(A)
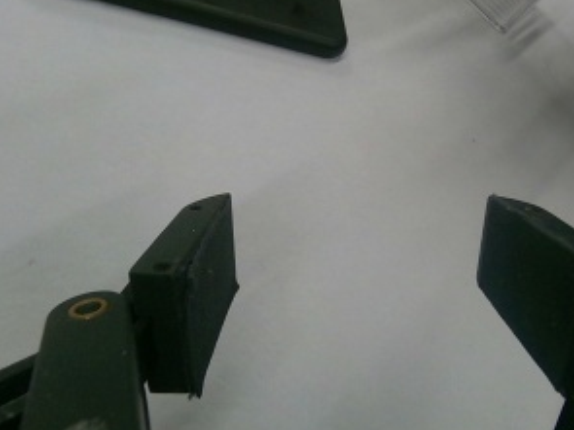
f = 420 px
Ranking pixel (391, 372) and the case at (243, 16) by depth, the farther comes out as the case at (243, 16).
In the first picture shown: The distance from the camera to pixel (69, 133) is 16.4 centimetres.
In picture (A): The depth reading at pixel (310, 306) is 16.6 centimetres.
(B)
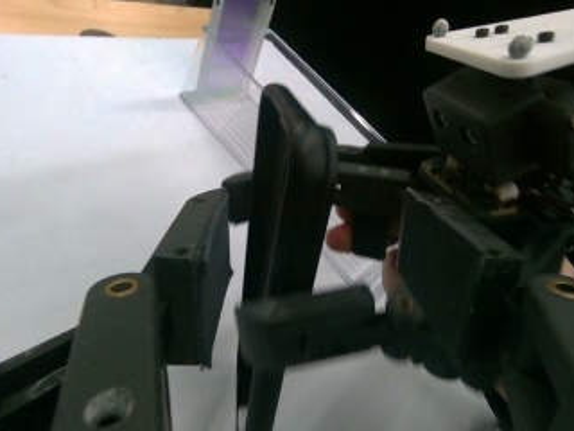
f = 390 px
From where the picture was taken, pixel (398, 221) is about 18.5 centimetres away.
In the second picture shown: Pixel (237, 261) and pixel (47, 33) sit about 30.0 centimetres from each other.
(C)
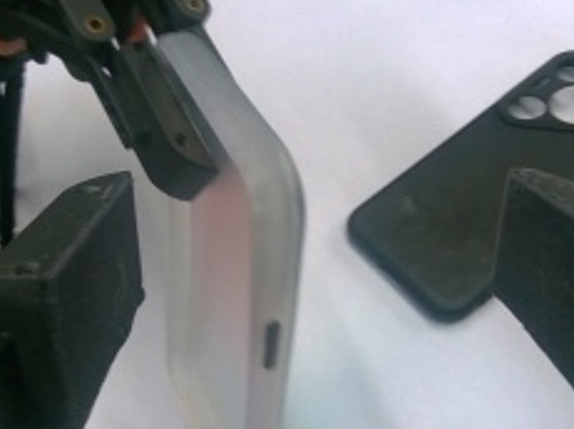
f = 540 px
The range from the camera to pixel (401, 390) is 22.6 centimetres.
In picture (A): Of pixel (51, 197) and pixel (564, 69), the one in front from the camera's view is pixel (51, 197).
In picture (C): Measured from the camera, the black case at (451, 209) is 25.9 centimetres away.
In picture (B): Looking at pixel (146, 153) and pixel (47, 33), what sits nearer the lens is pixel (146, 153).
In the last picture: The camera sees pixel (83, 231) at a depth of 8.1 centimetres.
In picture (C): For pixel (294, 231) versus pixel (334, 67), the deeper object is pixel (334, 67).
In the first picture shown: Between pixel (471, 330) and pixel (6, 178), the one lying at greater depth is pixel (471, 330).
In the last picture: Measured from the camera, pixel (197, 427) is 24.0 centimetres away.
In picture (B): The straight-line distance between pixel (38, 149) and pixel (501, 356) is 29.2 centimetres.
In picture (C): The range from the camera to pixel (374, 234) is 26.4 centimetres.
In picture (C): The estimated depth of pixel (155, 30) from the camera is 15.9 centimetres.
